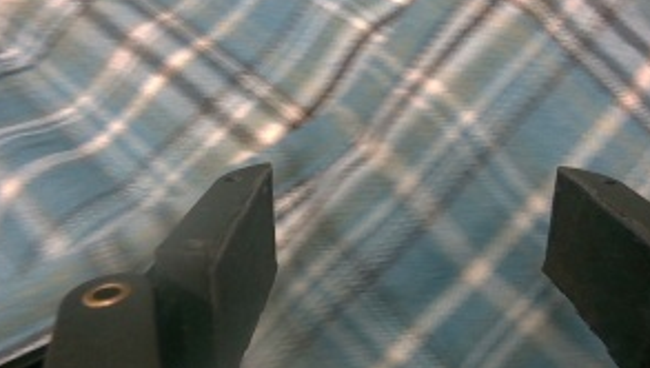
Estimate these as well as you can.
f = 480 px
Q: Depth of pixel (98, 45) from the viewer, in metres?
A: 0.159 m
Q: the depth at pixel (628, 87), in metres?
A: 0.121 m
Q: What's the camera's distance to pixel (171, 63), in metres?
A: 0.155 m
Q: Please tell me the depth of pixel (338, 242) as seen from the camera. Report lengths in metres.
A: 0.120 m
